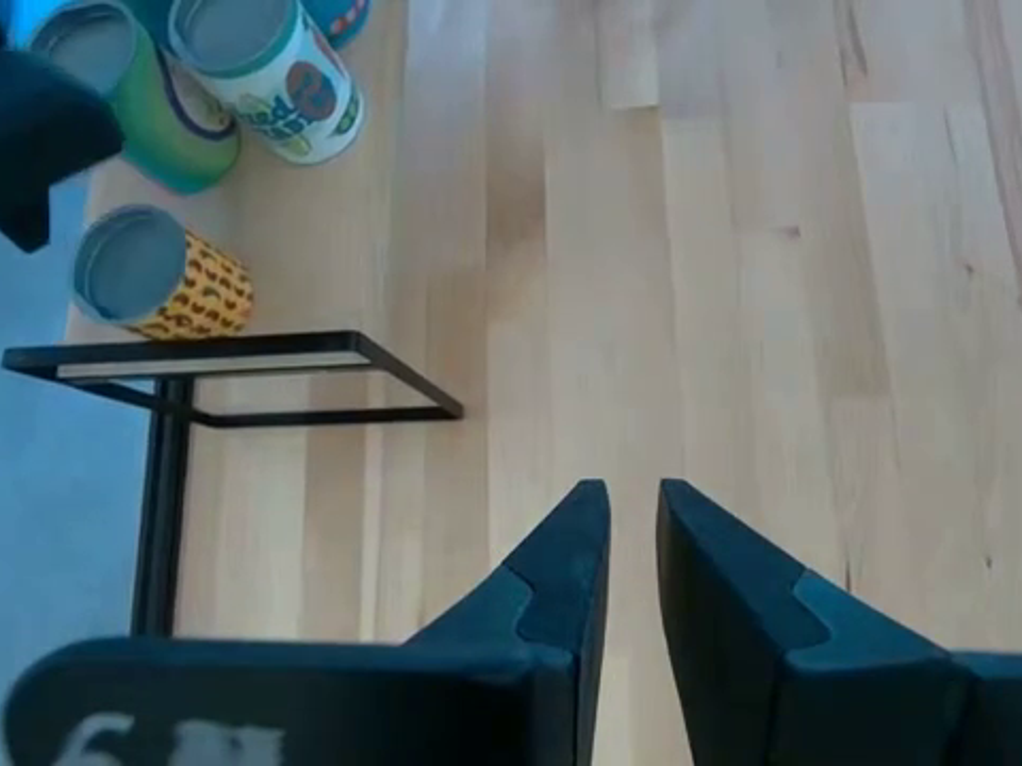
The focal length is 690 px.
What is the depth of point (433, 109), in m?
0.572
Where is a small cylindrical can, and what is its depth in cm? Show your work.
Pixel: (160, 286)
Edge pixels: (147, 334), (182, 225)
Apparent span = √((182 − 147)² + (334 − 225)²) = 114 px
Actual span ≈ 5.9 cm
Distance from the camera = focal length × actual span ÷ apparent span = 690 × 5.9 ÷ 114 = 35.7 cm
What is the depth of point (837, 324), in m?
0.483
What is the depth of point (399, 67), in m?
0.414
